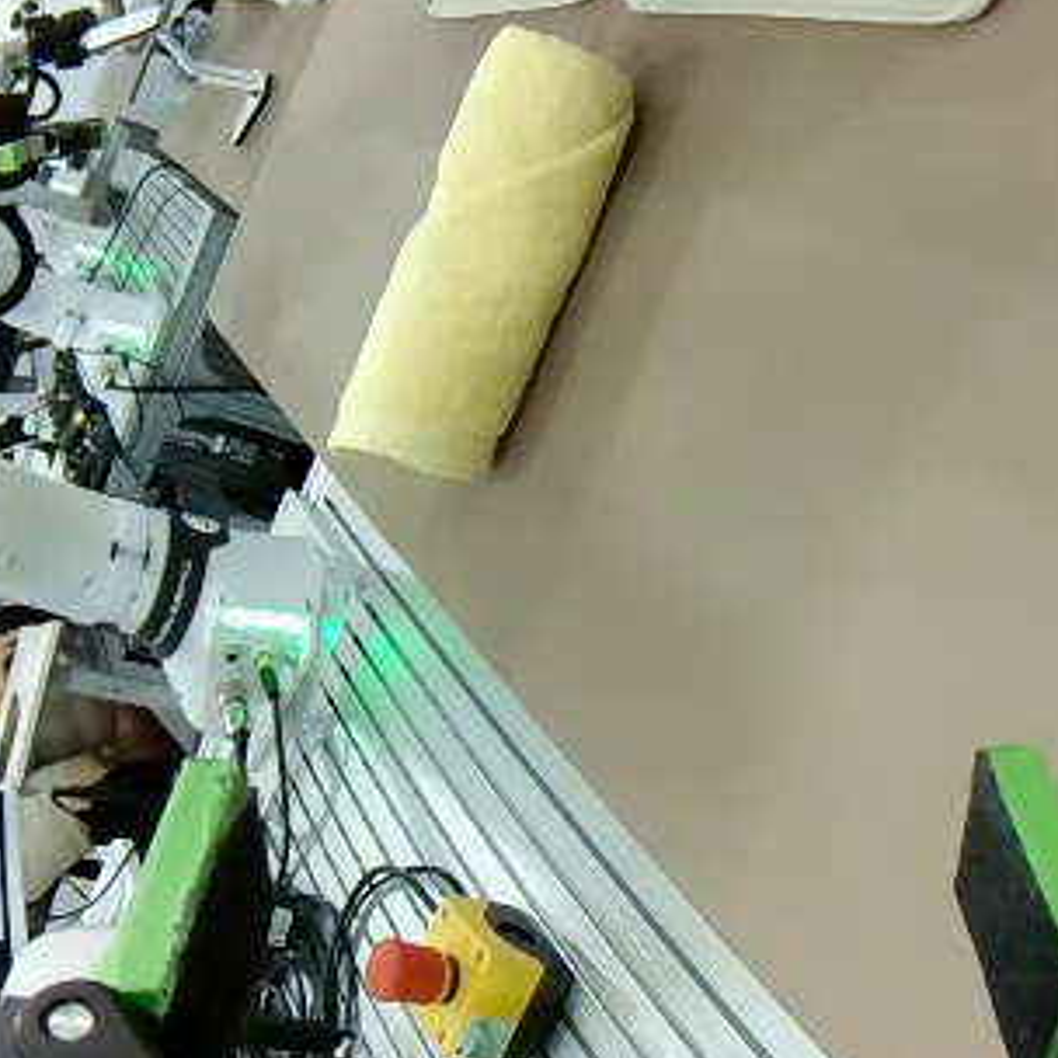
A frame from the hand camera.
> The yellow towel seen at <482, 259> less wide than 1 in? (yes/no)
no
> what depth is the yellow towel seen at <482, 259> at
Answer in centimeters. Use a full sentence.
In camera coordinates, the yellow towel seen at <482, 259> has a depth of 56.6 cm.
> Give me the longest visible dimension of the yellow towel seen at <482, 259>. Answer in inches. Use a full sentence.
At its longest, the yellow towel seen at <482, 259> measures roughly 8.3 in.
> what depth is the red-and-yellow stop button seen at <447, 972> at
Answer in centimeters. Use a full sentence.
Measured from the camera, the red-and-yellow stop button seen at <447, 972> is 66.1 cm away.
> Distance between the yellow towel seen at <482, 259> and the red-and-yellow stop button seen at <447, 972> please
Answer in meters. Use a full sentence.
The straight-line distance between the yellow towel seen at <482, 259> and the red-and-yellow stop button seen at <447, 972> is 0.392 m.
